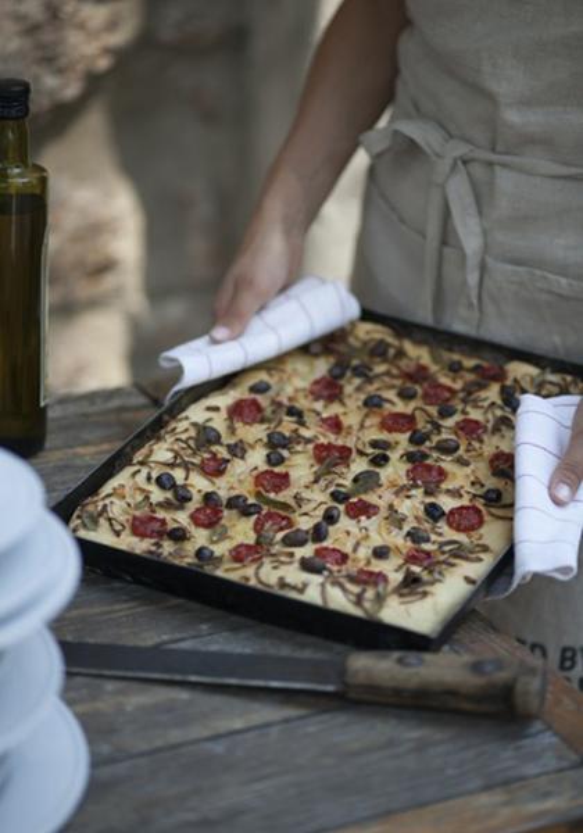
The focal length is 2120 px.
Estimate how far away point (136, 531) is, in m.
1.515
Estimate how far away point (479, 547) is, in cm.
151.2
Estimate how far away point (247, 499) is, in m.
1.566
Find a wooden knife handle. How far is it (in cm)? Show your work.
Position in the image: (447, 682)
Opposite edges: (346, 674), (544, 689)
Span in the image = √((544 − 346)² + (689 − 674)²) = 199 px
Physical span ≈ 12.9 cm
Distance = focal length × physical span ÷ span in the image = 2120 × 12.9 ÷ 199 = 137.4 cm
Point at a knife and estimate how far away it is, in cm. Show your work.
Position in the image: (335, 675)
Opposite edges: (64, 654), (543, 687)
Span in the image = √((543 − 64)² + (687 − 654)²) = 480 px
Physical span ≈ 31.3 cm
Distance = focal length × physical span ÷ span in the image = 2120 × 31.3 ÷ 480 = 138.2 cm
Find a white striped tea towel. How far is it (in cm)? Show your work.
Position in the image: (267, 332)
Opposite edges: (168, 394), (351, 293)
Span in the image = √((351 − 168)² + (394 − 293)²) = 209 px
Physical span ≈ 17.7 cm
Distance = focal length × physical span ÷ span in the image = 2120 × 17.7 ÷ 209 = 179.5 cm
